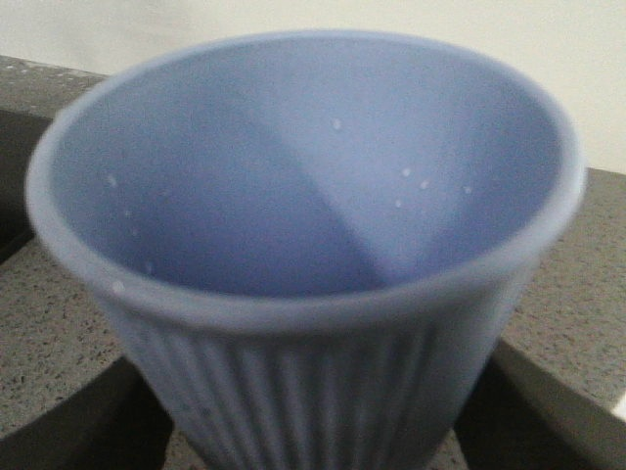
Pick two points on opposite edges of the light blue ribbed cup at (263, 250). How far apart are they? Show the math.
Real span ≈ 6.0 cm
Endpoints: (50, 250), (545, 250)
Apparent span = 545 − 50 = 495 px
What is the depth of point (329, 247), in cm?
13.2
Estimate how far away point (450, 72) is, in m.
0.097
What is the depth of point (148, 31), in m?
0.438
